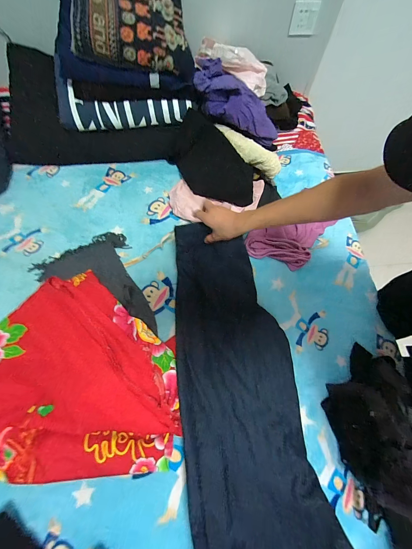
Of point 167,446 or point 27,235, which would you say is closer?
point 167,446

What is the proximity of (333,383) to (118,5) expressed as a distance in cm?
106.9

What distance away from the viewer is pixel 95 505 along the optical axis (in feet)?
1.74

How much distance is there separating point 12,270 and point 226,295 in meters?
0.59

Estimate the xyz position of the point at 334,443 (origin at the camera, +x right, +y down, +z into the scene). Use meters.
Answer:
(0.290, 0.372, 0.566)

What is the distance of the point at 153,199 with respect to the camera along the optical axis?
0.79 m

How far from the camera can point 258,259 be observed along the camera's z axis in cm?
70.5

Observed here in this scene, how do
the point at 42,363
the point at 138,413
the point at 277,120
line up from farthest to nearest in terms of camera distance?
the point at 277,120 > the point at 42,363 > the point at 138,413

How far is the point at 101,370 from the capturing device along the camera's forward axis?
20.88 inches

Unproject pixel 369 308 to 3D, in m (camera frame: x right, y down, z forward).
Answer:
(0.464, 0.092, 0.676)

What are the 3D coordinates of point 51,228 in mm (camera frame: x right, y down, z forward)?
(-460, -143, 749)

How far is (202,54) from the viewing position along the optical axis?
69.9 cm

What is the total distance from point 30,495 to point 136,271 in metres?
0.49

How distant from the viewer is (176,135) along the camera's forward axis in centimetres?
79.7

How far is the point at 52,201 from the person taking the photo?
0.78 m

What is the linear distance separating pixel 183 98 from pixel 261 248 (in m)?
0.52

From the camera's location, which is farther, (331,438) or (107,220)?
(107,220)

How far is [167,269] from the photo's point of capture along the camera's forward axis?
2.309ft

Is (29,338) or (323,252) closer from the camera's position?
(29,338)

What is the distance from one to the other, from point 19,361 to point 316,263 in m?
0.80

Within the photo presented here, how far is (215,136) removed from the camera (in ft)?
2.39

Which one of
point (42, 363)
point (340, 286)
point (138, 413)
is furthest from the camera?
point (340, 286)

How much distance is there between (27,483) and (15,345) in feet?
0.88
